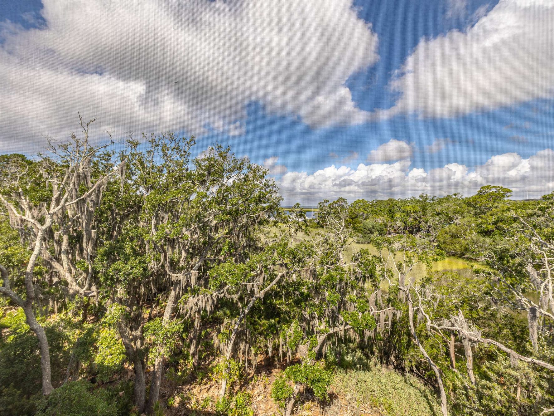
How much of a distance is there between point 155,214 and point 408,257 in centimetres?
1419

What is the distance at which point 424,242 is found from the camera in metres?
21.5

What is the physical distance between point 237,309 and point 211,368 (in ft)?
11.4

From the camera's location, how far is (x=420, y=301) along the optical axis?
10.4 metres

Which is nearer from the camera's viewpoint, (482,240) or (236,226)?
(236,226)

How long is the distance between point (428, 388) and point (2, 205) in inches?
1118

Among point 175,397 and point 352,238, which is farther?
point 352,238

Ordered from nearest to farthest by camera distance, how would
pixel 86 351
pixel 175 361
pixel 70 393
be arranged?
pixel 70 393 < pixel 86 351 < pixel 175 361

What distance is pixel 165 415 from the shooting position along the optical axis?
1007cm

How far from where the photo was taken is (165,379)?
39.4ft

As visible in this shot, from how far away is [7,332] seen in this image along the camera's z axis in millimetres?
9957

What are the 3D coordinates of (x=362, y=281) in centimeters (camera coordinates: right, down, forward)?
(563, 490, 1450)

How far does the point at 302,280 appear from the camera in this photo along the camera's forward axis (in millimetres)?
14132

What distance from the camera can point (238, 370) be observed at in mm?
12494

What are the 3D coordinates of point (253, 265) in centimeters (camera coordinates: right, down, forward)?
(-125, 307, 1157)

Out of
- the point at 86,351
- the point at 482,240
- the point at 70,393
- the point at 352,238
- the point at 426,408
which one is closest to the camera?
the point at 70,393

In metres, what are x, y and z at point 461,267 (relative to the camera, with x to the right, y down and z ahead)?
(25.11, 8.23, 29.85)

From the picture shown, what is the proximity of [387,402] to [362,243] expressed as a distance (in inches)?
1283

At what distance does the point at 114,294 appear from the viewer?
37.6ft

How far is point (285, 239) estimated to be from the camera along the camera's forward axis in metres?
14.3

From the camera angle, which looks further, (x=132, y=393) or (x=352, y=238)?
(x=352, y=238)

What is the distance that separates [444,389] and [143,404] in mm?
13875

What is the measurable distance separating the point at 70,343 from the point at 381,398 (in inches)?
567
